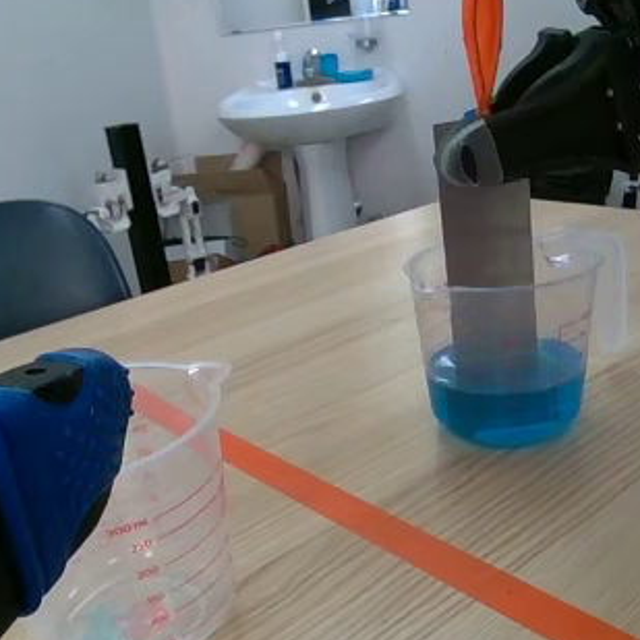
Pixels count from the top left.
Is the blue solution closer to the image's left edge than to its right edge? no
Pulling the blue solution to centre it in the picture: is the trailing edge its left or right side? right
